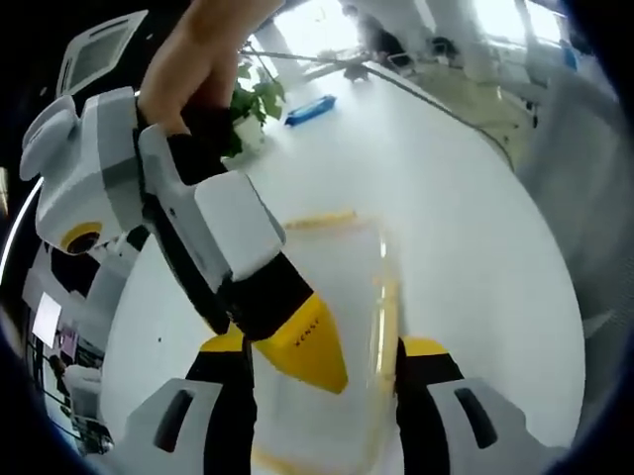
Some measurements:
How far into the scene is the spot at pixel [443, 223], counting from the camera? Measure in millimeters.
193
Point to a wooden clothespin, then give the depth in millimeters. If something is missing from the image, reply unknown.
unknown
depth of the white table at [466, 217]
Measure in millimeters. If something is missing from the image, reply unknown.
184
Guess how far the spot at pixel [277, 404] is from the lens. Measure in millimeters.
147
At which pixel can you see a potted plant, and how far away, in millimeters? If something is missing from the image, reply unknown.
[247, 105], 482 millimetres
